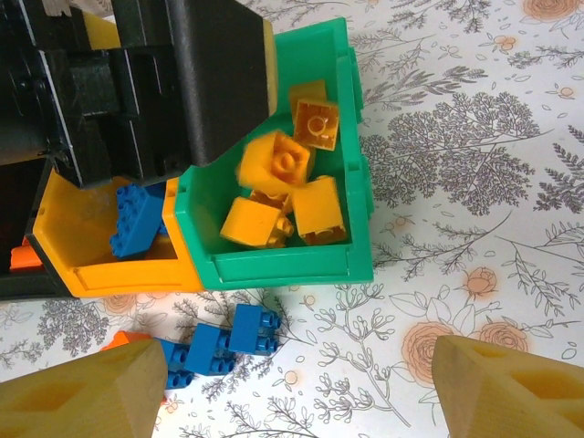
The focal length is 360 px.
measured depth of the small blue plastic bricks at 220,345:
24 cm
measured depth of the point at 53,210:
27 cm
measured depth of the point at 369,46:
34 cm
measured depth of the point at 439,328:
23 cm
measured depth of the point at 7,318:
34 cm
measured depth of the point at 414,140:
29 cm
